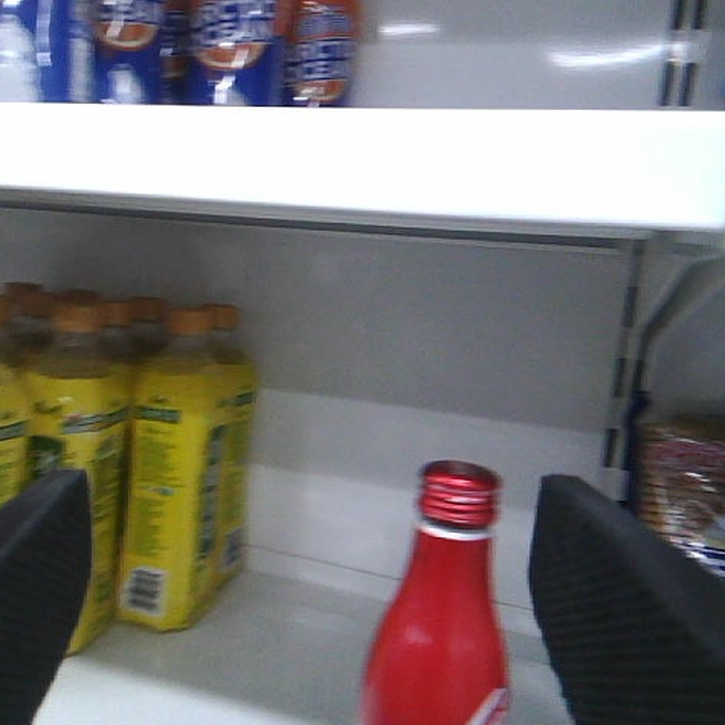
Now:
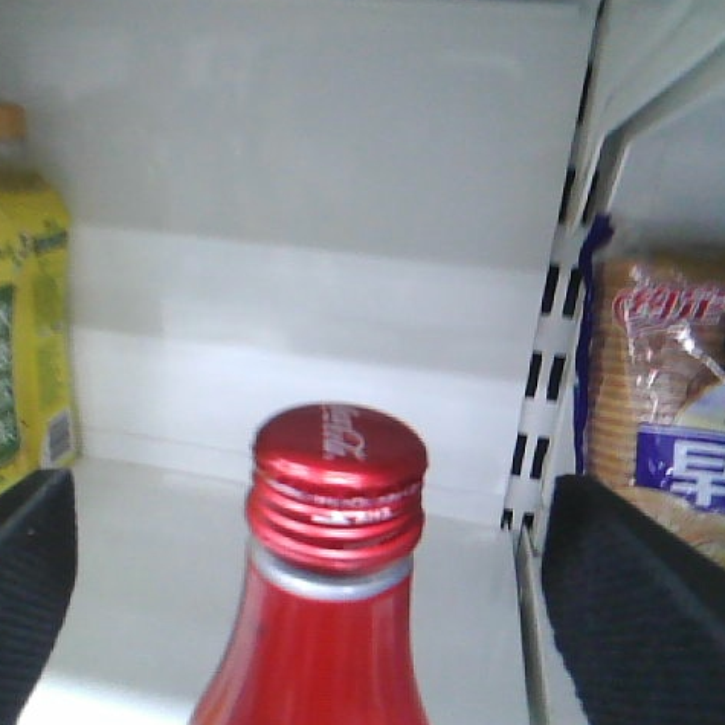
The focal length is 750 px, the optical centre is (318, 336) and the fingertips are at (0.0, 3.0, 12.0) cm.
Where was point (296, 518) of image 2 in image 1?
[441, 500]
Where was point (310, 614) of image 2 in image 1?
[443, 545]
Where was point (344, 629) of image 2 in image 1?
[459, 555]
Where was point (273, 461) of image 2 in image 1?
[431, 475]
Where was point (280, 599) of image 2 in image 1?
[430, 539]
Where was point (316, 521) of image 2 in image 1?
[449, 501]
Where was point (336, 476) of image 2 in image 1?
[458, 481]
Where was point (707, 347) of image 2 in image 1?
[718, 487]
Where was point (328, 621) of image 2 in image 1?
[452, 550]
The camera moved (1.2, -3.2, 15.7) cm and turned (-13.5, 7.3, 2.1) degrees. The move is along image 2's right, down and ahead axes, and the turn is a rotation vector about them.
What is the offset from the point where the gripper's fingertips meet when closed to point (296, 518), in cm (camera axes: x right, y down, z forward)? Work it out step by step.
Match in image 1: (441, 500)
Lens distortion: small
Corrected for the turn = (441, 500) rotated by (13.5, -7.3, -2.1) degrees = (345, 317)
Shift in y = 317 − 518 = -201 px
Pixels from centre = 317 − 336 = -19 px
Depth = (focal length × move down − pixels from centre × move ahead) / shift = (750 × (-3.2) − (-19) × 15.7) / (-201) = (-2400 − (-298.3)) / (-201) = -2101.7 / (-201) = 10.5 cm
Right of the camera = (x − centre x) × depth / focal length = (296 − 318) × 10.5 / 750 = -0.3 cm
Down from the camera = (y − centre y) × depth / focal length = (518 − 336) × 10.5 / 750 = 2.5 cm
From the fingertips = (right, down, depth) − fingertips = (-0.3, 2.5, 10.5) − (0.0, 3.0, 12.0) = (-0.3, -0.5, -1.5) cm
Between the fingers? maybe
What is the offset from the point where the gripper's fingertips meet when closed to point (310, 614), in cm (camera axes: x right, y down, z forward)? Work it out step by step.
Match in image 1: (443, 545)
Lens distortion: small
Corrected for the turn = (443, 545) rotated by (13.5, -7.3, -2.1) degrees = (347, 359)
Shift in y = 359 − 614 = -255 px
Pixels from centre = 359 − 336 = 23 px
Depth = (focal length × move down − pixels from centre × move ahead) / shift = (750 × (-3.2) − 23 × 15.7) / (-255) = (-2400 − 361.1) / (-255) = -2761.1 / (-255) = 10.8 cm
Right of the camera = (x − centre x) × depth / focal length = (310 − 318) × 10.8 / 750 = -0.1 cm
Down from the camera = (y − centre y) × depth / focal length = (614 − 336) × 10.8 / 750 = 4.0 cm
From the fingertips = (right, down, depth) − fingertips = (-0.1, 4.0, 10.8) − (0.0, 3.0, 12.0) = (-0.1, 1.0, -1.2) cm
Between the fingers? yes
